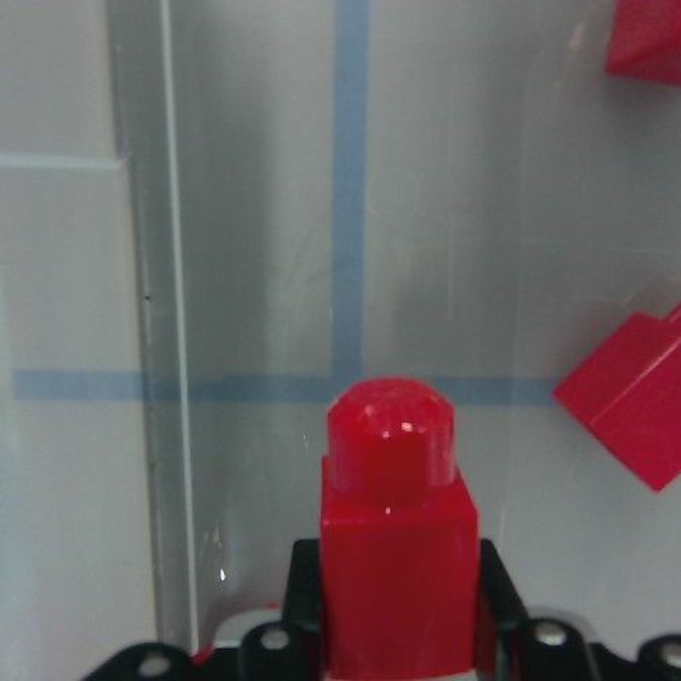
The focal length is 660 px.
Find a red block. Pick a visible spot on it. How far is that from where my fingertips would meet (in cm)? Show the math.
Where the fingertips would meet: at (392, 578), depth ≈ 16.0 cm
Red block: at (399, 546), depth ≈ 13.2 cm
Forward = object depth − fingertip depth = 13.2 − 16.0 = -2.8 cm
Right of the fingertips ≈ -0.1 cm
Down from the fingertips ≈ -1.7 cm
Straight-line distance = √(forward² + right² + down²) = √((-2.8)² + (-0.1)² + (-1.7)²) = 3.3 cm
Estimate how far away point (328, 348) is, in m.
0.22
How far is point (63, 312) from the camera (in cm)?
21.8
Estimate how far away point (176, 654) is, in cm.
10.8
